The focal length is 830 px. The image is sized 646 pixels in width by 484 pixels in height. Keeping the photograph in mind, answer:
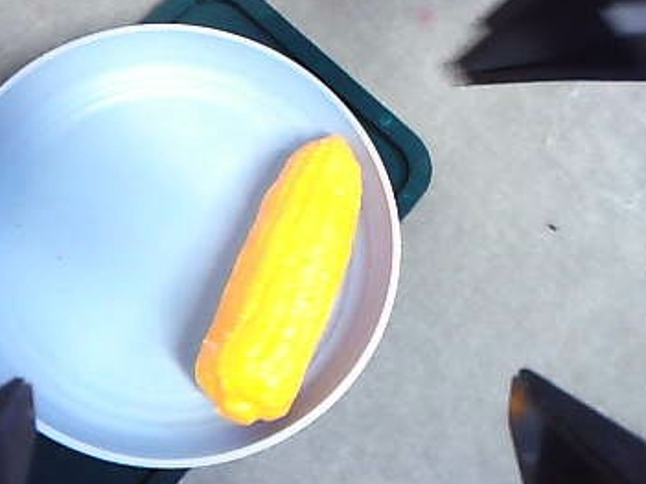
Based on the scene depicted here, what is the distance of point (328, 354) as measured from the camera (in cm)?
37.2

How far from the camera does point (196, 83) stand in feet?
1.352

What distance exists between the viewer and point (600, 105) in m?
0.478

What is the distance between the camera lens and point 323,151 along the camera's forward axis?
385 mm

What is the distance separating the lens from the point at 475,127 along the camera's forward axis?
453mm

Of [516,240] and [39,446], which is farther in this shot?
[516,240]

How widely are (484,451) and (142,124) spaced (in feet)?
0.735

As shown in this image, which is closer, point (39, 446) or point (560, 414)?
point (560, 414)

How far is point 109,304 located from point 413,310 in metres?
0.145

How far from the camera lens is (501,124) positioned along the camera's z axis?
0.458m

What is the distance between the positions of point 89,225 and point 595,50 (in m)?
0.229

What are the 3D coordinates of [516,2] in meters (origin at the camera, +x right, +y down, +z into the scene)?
(0.067, -0.083, 0.290)

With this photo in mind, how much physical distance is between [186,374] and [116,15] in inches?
7.40

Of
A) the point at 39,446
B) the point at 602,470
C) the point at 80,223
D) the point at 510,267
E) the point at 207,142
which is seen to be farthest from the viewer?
the point at 510,267

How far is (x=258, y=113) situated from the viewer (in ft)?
1.363

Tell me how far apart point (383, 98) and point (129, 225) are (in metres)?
0.153

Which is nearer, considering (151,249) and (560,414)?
(560,414)

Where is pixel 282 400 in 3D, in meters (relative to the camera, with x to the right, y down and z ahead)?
(-0.016, 0.063, 0.338)

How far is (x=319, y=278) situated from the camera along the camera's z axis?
353 mm

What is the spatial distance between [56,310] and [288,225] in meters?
0.108

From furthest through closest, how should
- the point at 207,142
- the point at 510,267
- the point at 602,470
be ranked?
the point at 510,267 > the point at 207,142 > the point at 602,470

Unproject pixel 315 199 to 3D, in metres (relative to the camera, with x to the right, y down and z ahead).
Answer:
(-0.003, -0.019, 0.366)

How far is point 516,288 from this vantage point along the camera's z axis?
16.94 inches
